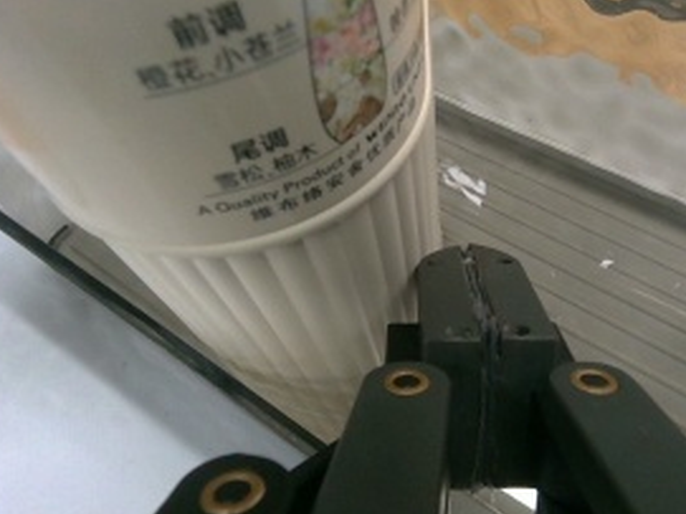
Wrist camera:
Compute the depth of the point at (x=487, y=386) in camera coordinates.
[A] 0.078 m [B] 0.136 m
Answer:
[A]
Pick the farther one: the point at (x=611, y=69) or the point at (x=439, y=51).
[A] the point at (x=439, y=51) [B] the point at (x=611, y=69)
Answer:
[A]
Of the two, the point at (x=221, y=469) and the point at (x=548, y=292), which one is farther back?
[A] the point at (x=221, y=469) [B] the point at (x=548, y=292)
Answer:
[B]
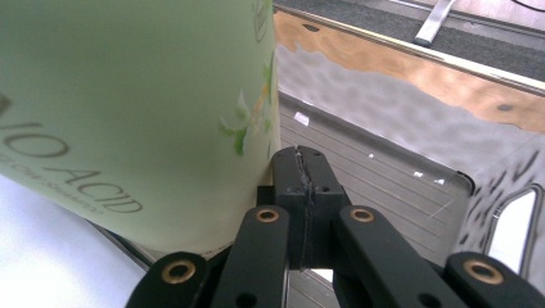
Compute the depth of the point at (x=492, y=31) in camera coordinates.
[A] 1.200 m [B] 2.628 m [C] 12.598 m [D] 5.754 m
Answer:
[A]
Pick the farther one: the tray floor @ (x=387, y=180) or the point at (x=424, y=73).
[A] the tray floor @ (x=387, y=180) [B] the point at (x=424, y=73)
Answer:
[A]
Of the two, the point at (x=369, y=119) and the point at (x=393, y=239), which one is farther back?
[A] the point at (x=369, y=119) [B] the point at (x=393, y=239)
Answer:
[A]
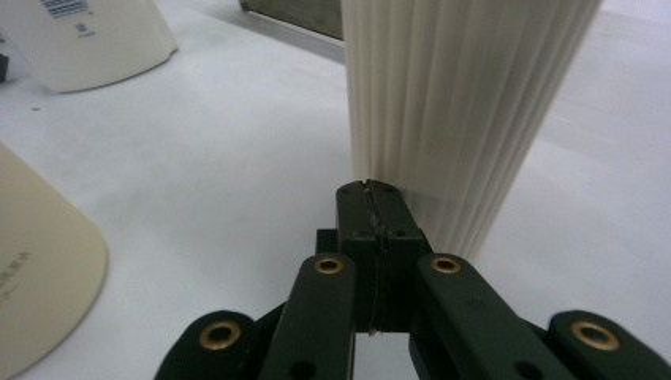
Compute the depth of the white bottle @ (x=86, y=38) in camera coordinates.
[A] 0.229 m [B] 0.139 m [C] 0.377 m
Answer:
[A]
Pick the farther one: the point at (x=619, y=214) or the point at (x=409, y=214).
[A] the point at (x=409, y=214) [B] the point at (x=619, y=214)
Answer:
[B]
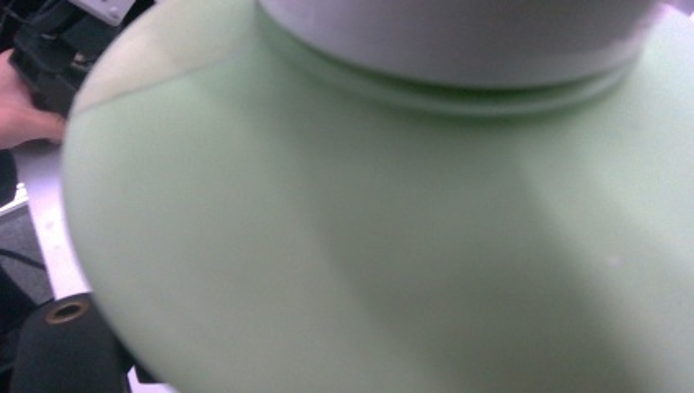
Compute the depth of the point at (x=45, y=189) in camera coordinates.
[A] 0.203 m [B] 0.412 m [C] 0.289 m
Answer:
[C]
